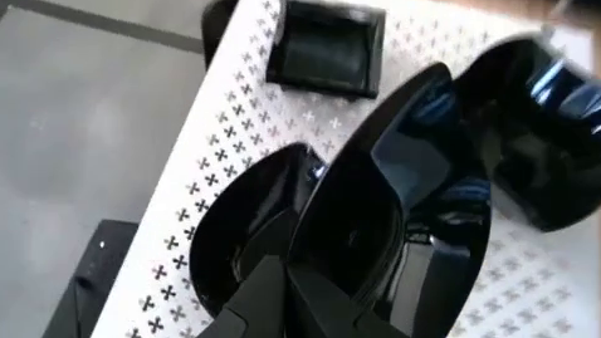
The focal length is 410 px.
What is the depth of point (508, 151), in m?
0.220
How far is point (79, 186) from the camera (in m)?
1.331
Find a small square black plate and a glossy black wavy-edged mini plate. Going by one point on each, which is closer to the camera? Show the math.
Small square black plate: pixel (326, 55), depth ~ 23.6 cm
Glossy black wavy-edged mini plate: pixel (560, 131), depth ~ 21.3 cm
Compare the depths: 21.3 < 23.6
Closer to the camera: glossy black wavy-edged mini plate
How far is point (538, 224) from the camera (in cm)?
17.4
